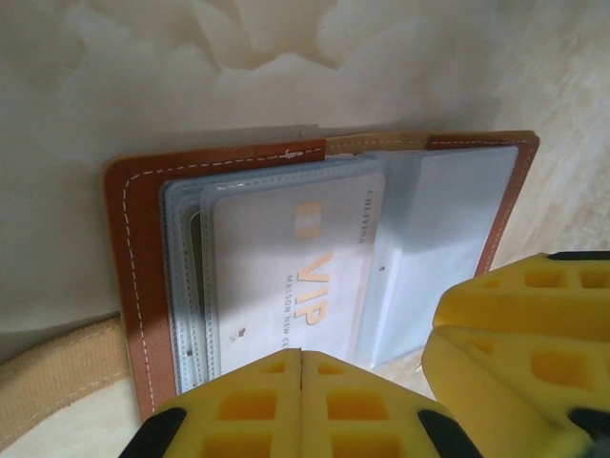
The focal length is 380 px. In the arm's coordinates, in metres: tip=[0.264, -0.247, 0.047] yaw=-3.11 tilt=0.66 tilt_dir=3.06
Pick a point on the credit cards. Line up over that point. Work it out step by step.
Credit cards: at (191, 287)
Going straight down, the gripper lands at: (255, 319)
Offset right in the image ≈ -0.015 m
Offset up in the image ≈ 0.016 m
Image right, in the arm's axes = (cos(yaw), sin(yaw)) = (cos(-3.11), sin(-3.11)) = (-1.000, -0.032)
Image up, in the arm's axes = (-sin(yaw), cos(yaw)) = (0.032, -1.000)
Move = offset right × image right + offset up × image up = -0.015 × (-1.000, -0.032) + 0.016 × (0.032, -1.000) = (0.016, -0.016) m
Goal = tip + move = (0.264, -0.247) + (0.016, -0.016) = (0.280, -0.263) m
Distance to move = √(0.016² + (-0.016)²) = 0.023 m
Lined up before the move (within 0.02 m)? 0.023 ≥ 0.02, so no
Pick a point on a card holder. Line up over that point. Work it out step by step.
Card holder: at (129, 248)
Going straight down, the gripper lands at: (255, 319)
Offset right in the image ≈ -0.027 m
Offset up in the image ≈ 0.031 m
Image right, in the arm's axes = (cos(yaw), sin(yaw)) = (cos(-3.11), sin(-3.11)) = (-1.000, -0.032)
Image up, in the arm's axes = (-sin(yaw), cos(yaw)) = (0.032, -1.000)
Move = offset right × image right + offset up × image up = -0.027 × (-1.000, -0.032) + 0.031 × (0.032, -1.000) = (0.028, -0.030) m
Goal = tip + move = (0.264, -0.247) + (0.028, -0.030) = (0.292, -0.277) m
Distance to move = √(0.028² + (-0.030)²) = 0.041 m
Lined up before the move (within 0.02 m)? 0.041 ≥ 0.02, so no
